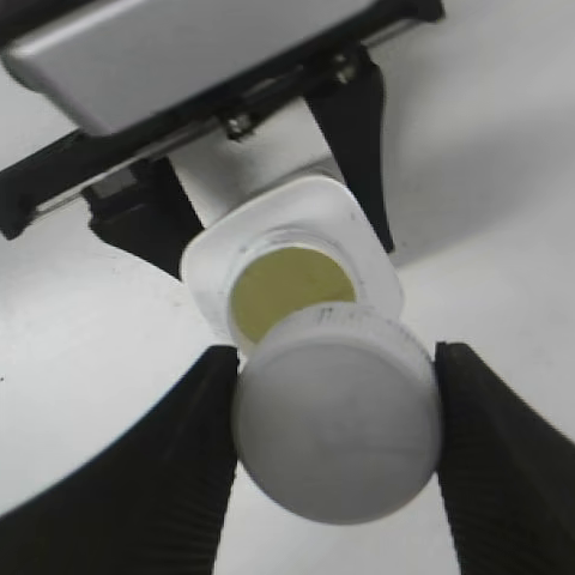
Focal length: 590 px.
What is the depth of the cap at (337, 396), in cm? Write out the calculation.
Real span ~ 3.9 cm
Edges: (337, 303), (337, 522)
Span in pixels = 522 - 303 = 219 px
Distance = focal length * real span / span in pixels = 590 * 3.9 / 219 = 10.5 cm
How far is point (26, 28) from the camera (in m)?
0.10
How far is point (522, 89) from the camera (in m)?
0.26
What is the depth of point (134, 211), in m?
0.18
